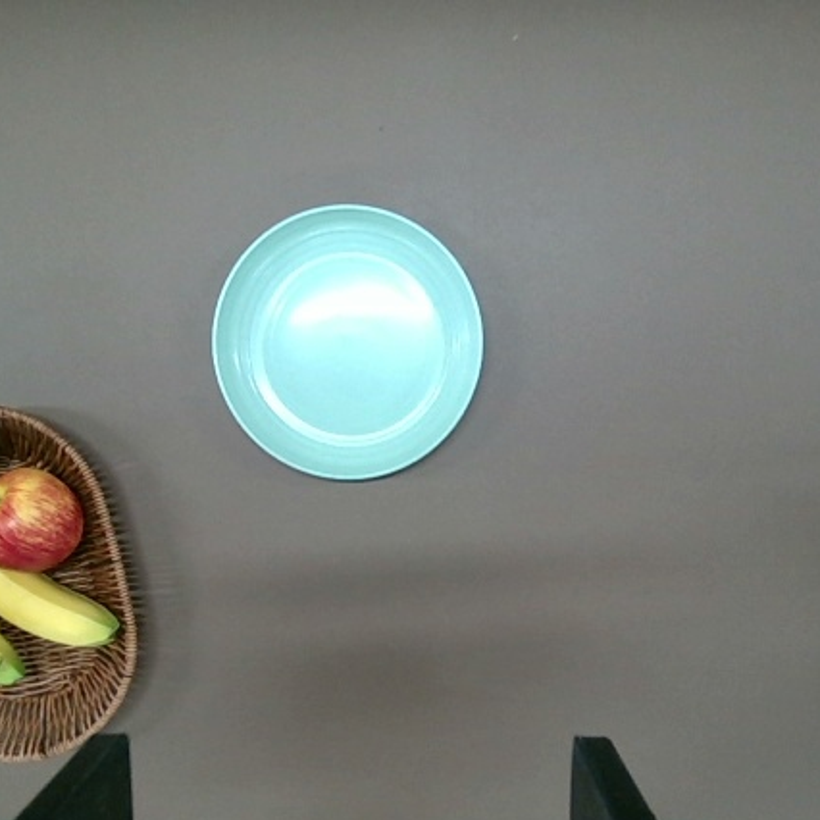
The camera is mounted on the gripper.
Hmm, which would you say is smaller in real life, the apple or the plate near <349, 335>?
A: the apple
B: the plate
A
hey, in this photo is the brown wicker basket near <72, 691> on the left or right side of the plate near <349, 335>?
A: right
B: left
B
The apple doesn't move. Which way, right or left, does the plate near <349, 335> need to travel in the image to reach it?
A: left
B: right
A
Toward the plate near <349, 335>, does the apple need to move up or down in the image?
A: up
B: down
A
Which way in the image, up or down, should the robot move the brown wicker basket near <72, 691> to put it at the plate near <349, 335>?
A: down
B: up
B
